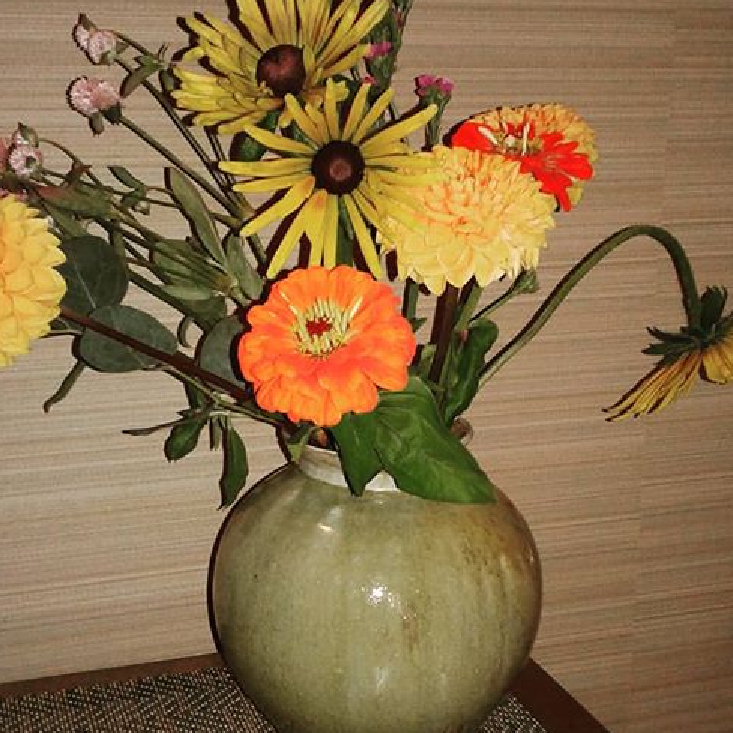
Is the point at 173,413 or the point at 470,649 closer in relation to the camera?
the point at 470,649

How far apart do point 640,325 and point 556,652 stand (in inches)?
15.7

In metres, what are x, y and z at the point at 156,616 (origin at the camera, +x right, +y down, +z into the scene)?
(-0.21, 0.25, 0.99)

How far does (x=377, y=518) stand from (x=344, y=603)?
6cm

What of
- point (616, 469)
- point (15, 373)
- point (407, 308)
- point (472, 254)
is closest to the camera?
point (472, 254)

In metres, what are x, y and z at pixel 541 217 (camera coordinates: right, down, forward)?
(0.11, -0.09, 0.60)

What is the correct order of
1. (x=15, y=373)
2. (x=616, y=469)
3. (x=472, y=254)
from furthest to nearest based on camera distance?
(x=616, y=469)
(x=15, y=373)
(x=472, y=254)

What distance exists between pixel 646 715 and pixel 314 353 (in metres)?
0.89

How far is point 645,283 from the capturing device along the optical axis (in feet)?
3.48

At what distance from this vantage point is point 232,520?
2.34 ft

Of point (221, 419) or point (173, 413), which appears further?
point (173, 413)

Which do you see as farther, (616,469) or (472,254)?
(616,469)

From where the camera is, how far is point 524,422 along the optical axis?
1.06 m

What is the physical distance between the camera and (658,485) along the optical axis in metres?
1.14

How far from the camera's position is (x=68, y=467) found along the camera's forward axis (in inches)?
36.2

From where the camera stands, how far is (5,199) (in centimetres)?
60

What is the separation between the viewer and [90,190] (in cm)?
68

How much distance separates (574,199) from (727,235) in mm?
474

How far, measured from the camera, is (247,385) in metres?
0.71

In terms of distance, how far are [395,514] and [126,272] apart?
243 mm

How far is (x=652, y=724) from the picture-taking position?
125 centimetres

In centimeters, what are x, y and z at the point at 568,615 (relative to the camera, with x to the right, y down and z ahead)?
(24, 29, 116)

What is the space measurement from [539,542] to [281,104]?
26.5 inches
